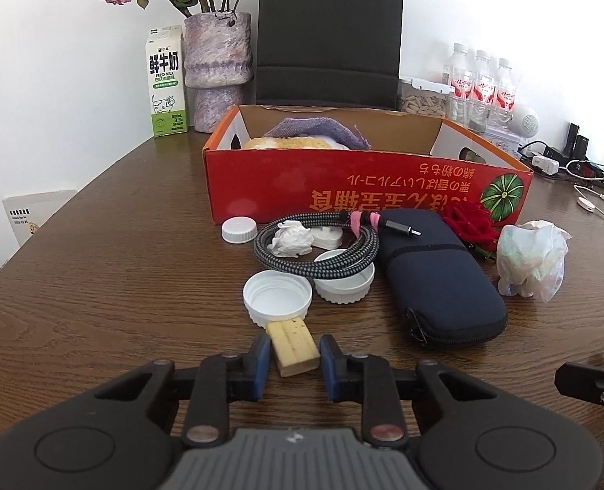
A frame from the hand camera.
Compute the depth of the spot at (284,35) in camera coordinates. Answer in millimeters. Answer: 464 millimeters
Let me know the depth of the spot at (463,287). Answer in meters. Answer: 0.18 meters
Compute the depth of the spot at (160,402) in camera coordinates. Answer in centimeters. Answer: 7 centimeters
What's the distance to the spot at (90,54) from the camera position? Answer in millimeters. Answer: 535 millimeters
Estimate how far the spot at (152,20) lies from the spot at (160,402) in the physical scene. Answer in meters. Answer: 0.76 meters
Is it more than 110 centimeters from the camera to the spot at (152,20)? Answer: No
